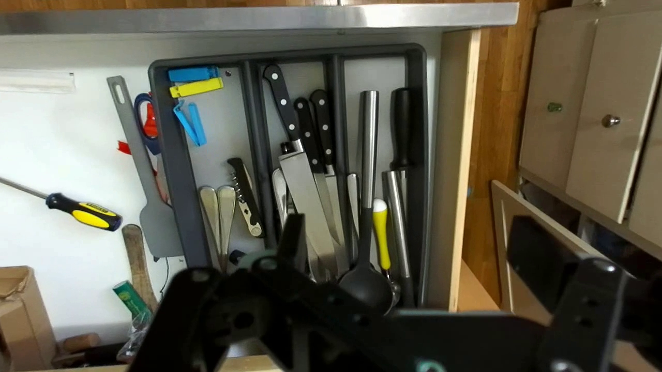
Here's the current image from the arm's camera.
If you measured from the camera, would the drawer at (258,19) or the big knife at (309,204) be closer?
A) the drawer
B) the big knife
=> A
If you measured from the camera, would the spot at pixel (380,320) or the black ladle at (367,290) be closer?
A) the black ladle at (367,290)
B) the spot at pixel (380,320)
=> B
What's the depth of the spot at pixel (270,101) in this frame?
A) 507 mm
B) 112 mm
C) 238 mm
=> A
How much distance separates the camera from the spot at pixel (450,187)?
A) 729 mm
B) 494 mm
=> B
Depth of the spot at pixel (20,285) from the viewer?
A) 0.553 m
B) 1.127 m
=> A
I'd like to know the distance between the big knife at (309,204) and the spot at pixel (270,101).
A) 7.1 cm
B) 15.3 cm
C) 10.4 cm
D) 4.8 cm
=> B
